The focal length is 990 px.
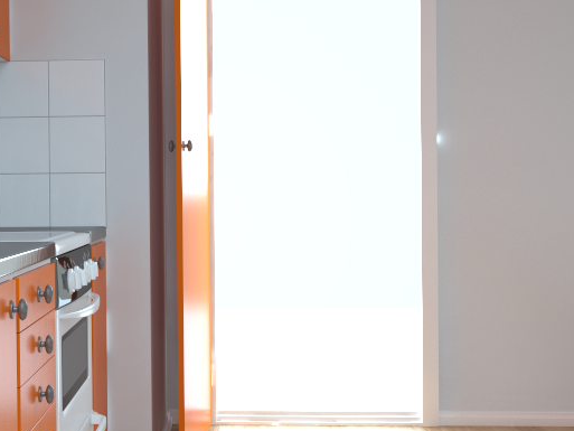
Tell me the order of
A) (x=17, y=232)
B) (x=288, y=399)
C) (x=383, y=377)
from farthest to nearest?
(x=383, y=377) → (x=288, y=399) → (x=17, y=232)

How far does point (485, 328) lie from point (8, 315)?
284 centimetres

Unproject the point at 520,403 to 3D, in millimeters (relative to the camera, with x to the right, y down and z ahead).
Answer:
(949, 772, 4258)

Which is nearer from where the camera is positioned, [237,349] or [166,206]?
[166,206]

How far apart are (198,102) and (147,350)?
100 cm

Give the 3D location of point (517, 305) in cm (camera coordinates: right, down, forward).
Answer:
(93, 37, 425)

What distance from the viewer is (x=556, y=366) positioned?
168 inches

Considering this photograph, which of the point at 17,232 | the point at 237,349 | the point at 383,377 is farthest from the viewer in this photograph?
the point at 237,349

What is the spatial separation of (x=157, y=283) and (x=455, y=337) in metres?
1.36

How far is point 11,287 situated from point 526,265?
2884 mm

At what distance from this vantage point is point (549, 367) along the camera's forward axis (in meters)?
4.26

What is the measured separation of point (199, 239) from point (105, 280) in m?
0.59

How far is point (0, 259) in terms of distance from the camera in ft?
5.52

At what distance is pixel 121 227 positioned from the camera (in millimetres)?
3225

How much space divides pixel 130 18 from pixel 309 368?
8761 mm

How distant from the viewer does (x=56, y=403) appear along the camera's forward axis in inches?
88.9

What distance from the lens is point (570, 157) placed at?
4.24 m

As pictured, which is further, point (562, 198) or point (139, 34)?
point (562, 198)

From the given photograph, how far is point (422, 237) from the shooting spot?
4182 millimetres

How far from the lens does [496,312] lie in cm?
424

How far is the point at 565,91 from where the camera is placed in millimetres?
4234

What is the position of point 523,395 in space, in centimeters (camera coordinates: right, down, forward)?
(96, 74, 426)

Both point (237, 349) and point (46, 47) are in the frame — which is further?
point (237, 349)
